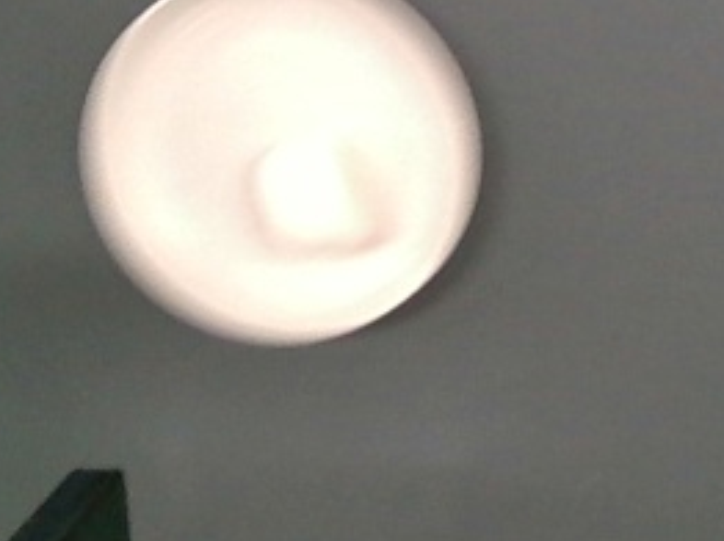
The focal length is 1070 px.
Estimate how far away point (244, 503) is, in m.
0.622
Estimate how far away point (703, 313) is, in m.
0.577
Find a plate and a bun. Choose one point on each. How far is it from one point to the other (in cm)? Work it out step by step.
Plate: at (197, 89), depth ≈ 55.3 cm
Bun: at (310, 194), depth ≈ 55.8 cm
Difference across the image ≈ 8.0 cm
Depth difference = 55.8 − 55.3 = 0.5 cm
Total distance = √(difference across the image² + depth difference²) = √(8.0² + 0.5²) = 8.0 cm
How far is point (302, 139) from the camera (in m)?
0.554
